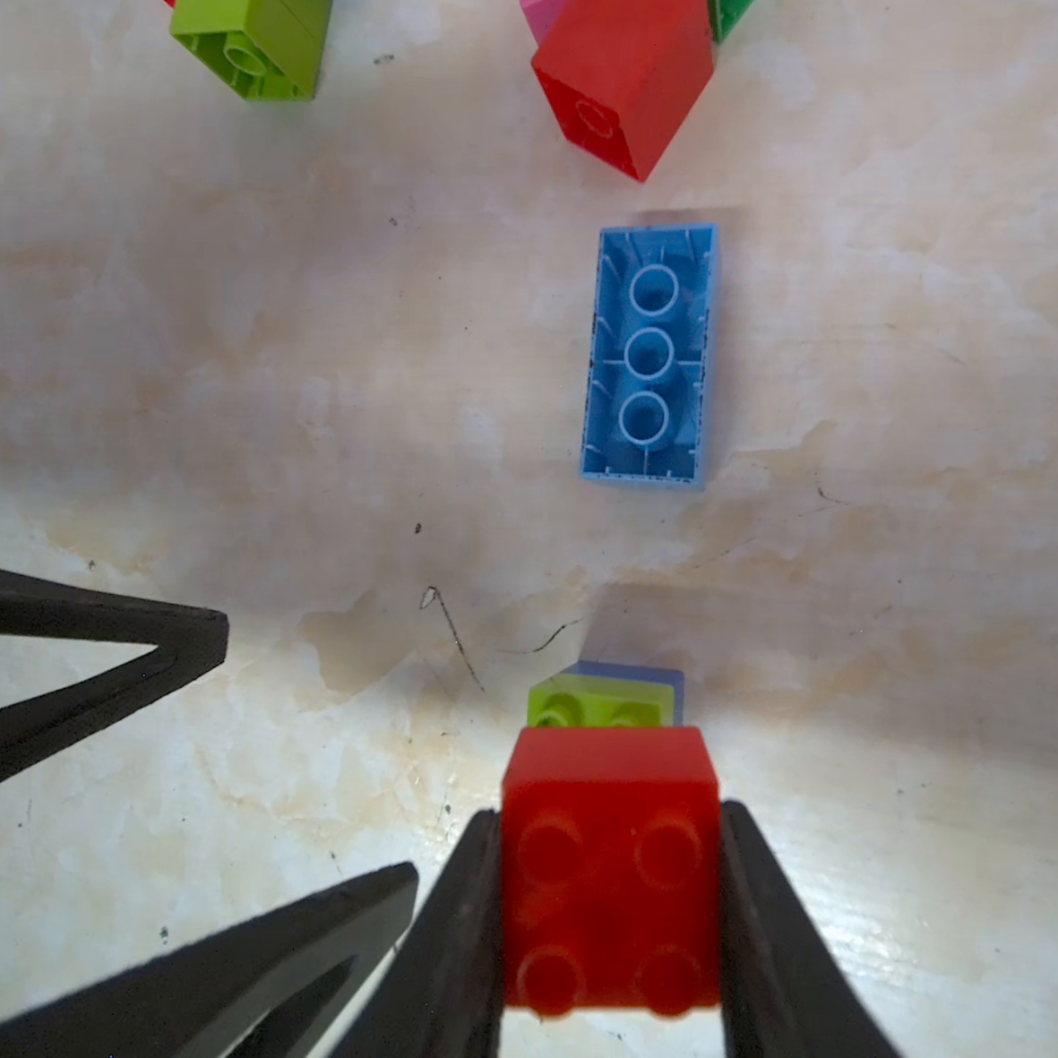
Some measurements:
<question>Which half, bottom or top, does the green brick at [254, 30] occupy after the frame is given a three-quarter turn clockwise?</question>
<answer>bottom</answer>
<question>Reading the picture like a line of English text, which of the green brick at [254, 30] or the long blue plastic brick at [649, 369] would you reach first?</question>
<answer>the green brick</answer>
